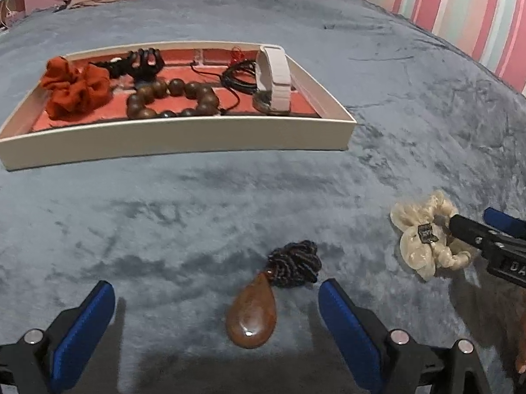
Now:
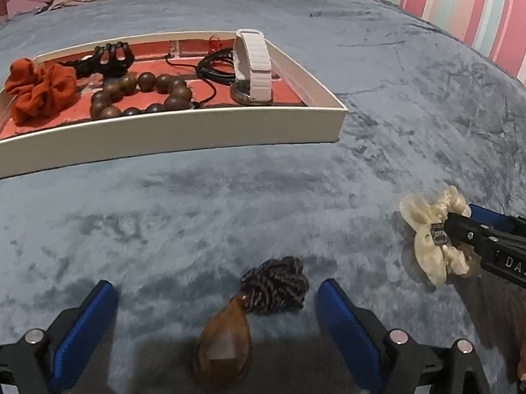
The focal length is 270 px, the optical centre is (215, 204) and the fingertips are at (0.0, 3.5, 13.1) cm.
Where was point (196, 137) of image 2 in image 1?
[225, 140]
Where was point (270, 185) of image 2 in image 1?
[289, 184]
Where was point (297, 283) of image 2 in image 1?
[313, 260]
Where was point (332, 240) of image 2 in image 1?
[340, 232]
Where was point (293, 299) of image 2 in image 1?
[310, 273]
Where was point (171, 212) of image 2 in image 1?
[206, 202]
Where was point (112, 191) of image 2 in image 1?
[152, 182]
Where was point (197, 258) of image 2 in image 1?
[229, 241]
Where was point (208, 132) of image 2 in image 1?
[235, 136]
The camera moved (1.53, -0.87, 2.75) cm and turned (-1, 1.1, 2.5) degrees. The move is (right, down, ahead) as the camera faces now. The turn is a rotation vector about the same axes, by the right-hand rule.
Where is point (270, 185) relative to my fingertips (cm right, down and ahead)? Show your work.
In image 1: (289, 184)
Lens distortion: too large to triangulate
Depth ≈ 17.2 cm
Right of the camera = (x - centre x) · depth / focal length = (270 - 215) · 17.2 / 270 = 3.5 cm
Down from the camera = (y - centre y) · depth / focal length = (185 - 204) · 17.2 / 270 = -1.2 cm
Offset = (right, down, depth) - fingertips = (3.5, -1.2, 17.2) - (0.0, 3.5, 13.1) = (3.5, -4.7, 4.1) cm
Between the fingers? no
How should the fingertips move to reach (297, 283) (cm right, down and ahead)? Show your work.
In image 1: (313, 260)
Lens distortion: small
With the camera's turn undone = (313, 260) rotated by (1, -1.1, -2.5) degrees = (309, 251)
Disparity in y = 251 - 283 = -32 px
Pixels from centre = 251 - 204 = 47 px
Depth = (focal length · move down - pixels from centre · move ahead) / disparity = (270 · (-0.87) - 47 · 2.75) / (-32) = (-234.9 - 129.25) / (-32) = -364.15 / (-32) = 11.4 cm
Right of the camera ≈ 3.7 cm
Down from the camera ≈ 3.6 cm
Offset = (right, down, depth) - fingertips = (3.7, 3.6, 11.4) - (0.0, 3.5, 13.1) = (3.7, 0.1, -1.7) cm
Between the fingers? maybe
